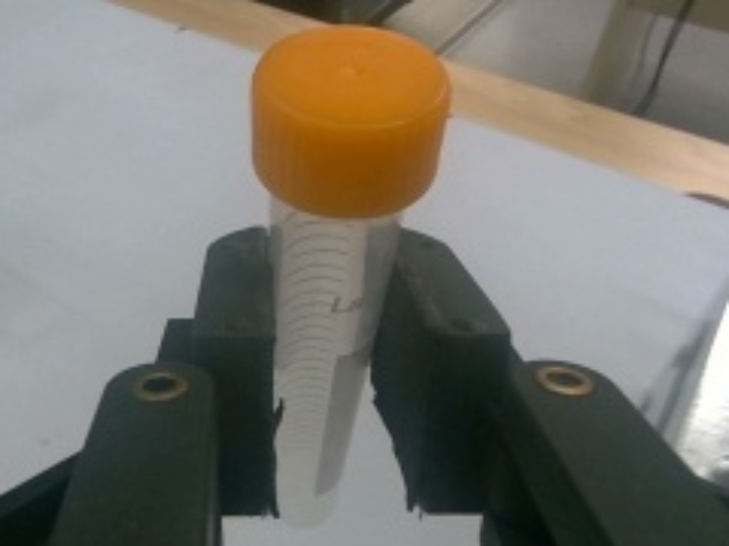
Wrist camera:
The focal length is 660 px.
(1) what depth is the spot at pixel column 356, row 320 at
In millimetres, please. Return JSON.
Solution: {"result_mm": 79}
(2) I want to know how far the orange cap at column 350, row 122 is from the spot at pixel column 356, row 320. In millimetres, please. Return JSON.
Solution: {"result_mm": 30}
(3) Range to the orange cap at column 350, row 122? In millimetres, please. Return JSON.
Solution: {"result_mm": 55}
